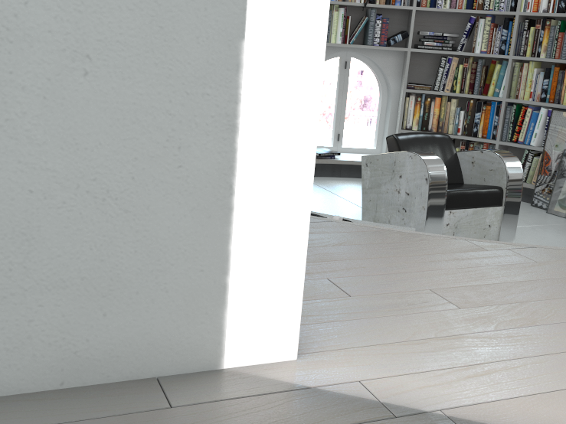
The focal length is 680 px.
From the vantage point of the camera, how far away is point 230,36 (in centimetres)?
116

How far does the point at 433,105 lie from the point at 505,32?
0.90m

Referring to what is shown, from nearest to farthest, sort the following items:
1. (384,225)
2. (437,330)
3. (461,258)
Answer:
1. (437,330)
2. (461,258)
3. (384,225)

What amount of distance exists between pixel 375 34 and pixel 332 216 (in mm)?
3835

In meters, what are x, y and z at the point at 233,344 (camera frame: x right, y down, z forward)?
(-0.10, 0.26, 1.33)

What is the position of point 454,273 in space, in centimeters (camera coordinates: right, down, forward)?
(50, 18, 202)

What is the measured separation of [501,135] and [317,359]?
540cm

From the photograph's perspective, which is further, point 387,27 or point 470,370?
point 387,27

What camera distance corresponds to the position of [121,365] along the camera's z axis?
1246 millimetres

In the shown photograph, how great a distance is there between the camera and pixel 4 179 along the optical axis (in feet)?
3.52

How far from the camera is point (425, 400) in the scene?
129 cm

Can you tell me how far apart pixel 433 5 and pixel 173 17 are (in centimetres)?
567

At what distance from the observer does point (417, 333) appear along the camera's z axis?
1585 millimetres

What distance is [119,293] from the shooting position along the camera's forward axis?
3.96 feet

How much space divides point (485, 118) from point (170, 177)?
5.66 m

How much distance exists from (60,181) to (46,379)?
36 cm

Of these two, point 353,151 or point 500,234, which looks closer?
point 500,234

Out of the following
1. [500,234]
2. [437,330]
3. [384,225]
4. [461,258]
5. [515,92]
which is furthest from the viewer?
[515,92]

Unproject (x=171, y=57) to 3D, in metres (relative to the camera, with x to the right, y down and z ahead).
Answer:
(-0.19, -0.26, 1.13)

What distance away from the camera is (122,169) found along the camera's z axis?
1.15m

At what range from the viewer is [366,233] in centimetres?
235

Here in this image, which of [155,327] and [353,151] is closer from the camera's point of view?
[155,327]

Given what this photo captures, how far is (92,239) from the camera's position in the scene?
1.16 metres
